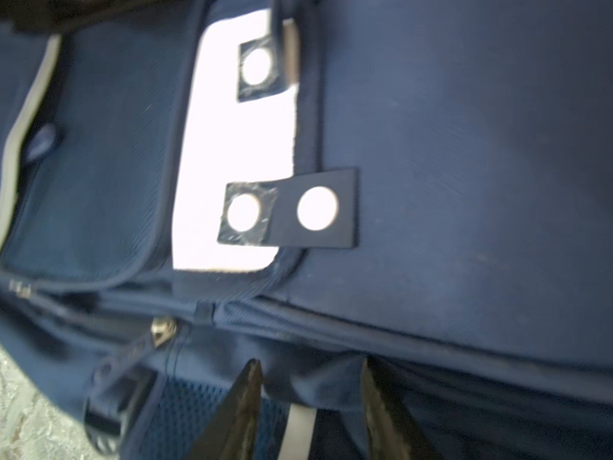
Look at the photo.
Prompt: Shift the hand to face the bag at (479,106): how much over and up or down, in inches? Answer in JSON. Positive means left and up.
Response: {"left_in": -2.1, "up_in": 3.3}

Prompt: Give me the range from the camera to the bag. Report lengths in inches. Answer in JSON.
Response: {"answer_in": 3.1}

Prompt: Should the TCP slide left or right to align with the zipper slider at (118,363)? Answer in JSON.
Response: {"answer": "left"}

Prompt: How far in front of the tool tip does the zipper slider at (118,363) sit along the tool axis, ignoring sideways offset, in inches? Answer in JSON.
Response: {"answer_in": 0.5}

